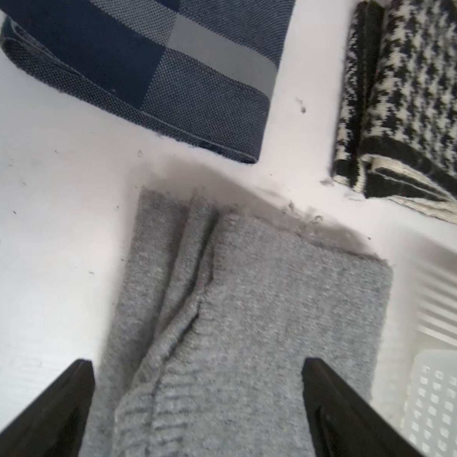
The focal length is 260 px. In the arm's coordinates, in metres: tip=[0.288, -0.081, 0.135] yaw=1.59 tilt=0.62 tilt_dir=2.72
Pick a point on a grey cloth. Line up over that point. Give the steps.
Grey cloth: pixel (268, 299)
Where the gripper would land: (163, 311)
Error right in the picture ~ 0.077 m
Error up in the picture ~ 0.006 m
Picture right, in the arm's axes = (cos(yaw), sin(yaw)) = (cos(1.59), sin(1.59)) = (-0.019, 1.000)
Picture up, in the arm's axes = (-sin(yaw), cos(yaw)) = (-1.000, -0.019)
Move = error right * picture right + error up * picture up = 0.077 * (-0.019, 1.000) + 0.006 * (-1.000, -0.019) = (-0.007, 0.077) m
New position = tip + move = (0.288, -0.081) + (-0.007, 0.077) = (0.281, -0.004) m
Distance to move = sqrt((-0.007)**2 + 0.077**2) = 0.077 m
Lined up before moving (within 0.02 m)? 0.077 >= 0.02, so no
